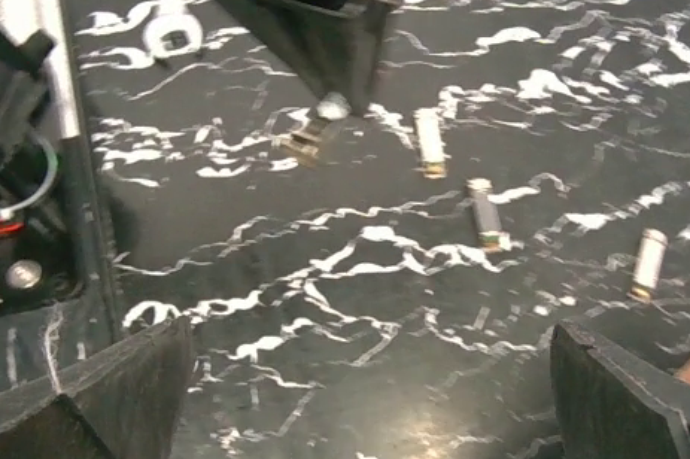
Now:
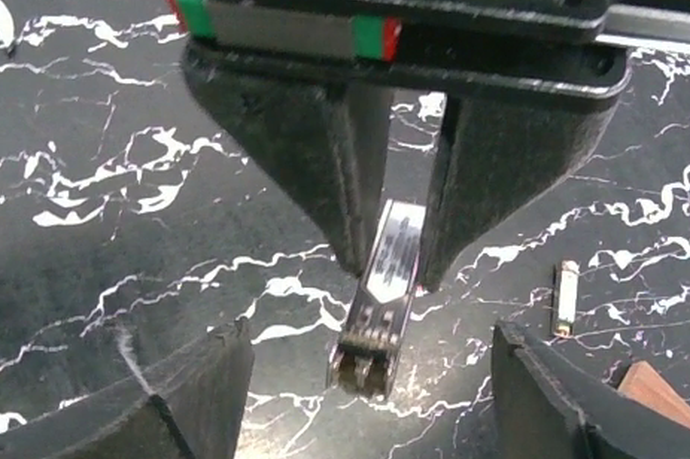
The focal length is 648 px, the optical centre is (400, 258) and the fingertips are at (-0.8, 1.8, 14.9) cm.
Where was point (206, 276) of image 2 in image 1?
[316, 220]
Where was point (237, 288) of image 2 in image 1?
[341, 231]
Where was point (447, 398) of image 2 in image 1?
[511, 340]
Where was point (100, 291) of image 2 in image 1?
[238, 225]
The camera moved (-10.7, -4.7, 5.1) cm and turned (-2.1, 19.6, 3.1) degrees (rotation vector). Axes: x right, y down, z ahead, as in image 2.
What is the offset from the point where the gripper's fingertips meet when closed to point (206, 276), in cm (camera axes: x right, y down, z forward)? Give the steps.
Same point in image 1: (316, 220)
Lens distortion: small
Corrected for the turn = (316, 220) rotated by (2.1, -19.6, -3.1) degrees = (66, 202)
Shift in x = 66 - 206 = -140 px
Pixels from centre = 66 - 400 = -334 px
Depth = (focal length * move right - pixels from centre * move ahead) / shift = (648 * (-10.7) - (-334) * 5.1) / (-140) = (-6933.6 - (-1703.4)) / (-140) = -5230.2 / (-140) = 37.4 cm
Right of the camera = (x - centre x) * depth / focal length = (206 - 400) * 37.4 / 648 = -11.2 cm
Down from the camera = (y - centre y) * depth / focal length = (276 - 258) * 37.4 / 648 = 1.0 cm
Offset = (right, down, depth) - fingertips = (-11.2, 1.0, 37.4) - (-0.8, 1.8, 14.9) = (-10.4, -0.8, 22.5) cm
Between the fingers? no
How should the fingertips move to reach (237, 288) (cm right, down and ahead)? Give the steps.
Same point in image 1: (341, 231)
Lens distortion: small
Corrected for the turn = (341, 231) rotated by (2.1, -19.6, -3.1) degrees = (98, 213)
Shift in x = 98 - 237 = -139 px
Pixels from centre = 98 - 400 = -302 px
Depth = (focal length * move right - pixels from centre * move ahead) / shift = (648 * (-10.7) - (-302) * 5.1) / (-139) = (-6933.6 - (-1540.2)) / (-139) = -5393.4 / (-139) = 38.8 cm
Right of the camera = (x - centre x) * depth / focal length = (237 - 400) * 38.8 / 648 = -9.8 cm
Down from the camera = (y - centre y) * depth / focal length = (288 - 258) * 38.8 / 648 = 1.8 cm
Offset = (right, down, depth) - fingertips = (-9.8, 1.8, 38.8) - (-0.8, 1.8, 14.9) = (-9.0, 0.0, 23.9) cm
Between the fingers? no
